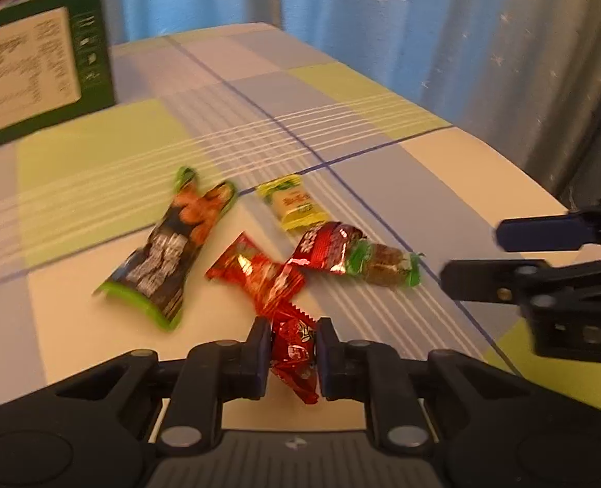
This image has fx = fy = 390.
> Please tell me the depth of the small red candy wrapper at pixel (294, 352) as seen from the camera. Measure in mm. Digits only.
137
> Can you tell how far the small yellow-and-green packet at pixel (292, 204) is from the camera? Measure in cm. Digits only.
24.0
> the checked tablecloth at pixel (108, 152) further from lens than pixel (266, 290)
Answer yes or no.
yes
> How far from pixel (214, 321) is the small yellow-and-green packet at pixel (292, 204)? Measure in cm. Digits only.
9.0
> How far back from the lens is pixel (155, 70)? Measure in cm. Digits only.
39.6
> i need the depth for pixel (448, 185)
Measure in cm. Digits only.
28.6
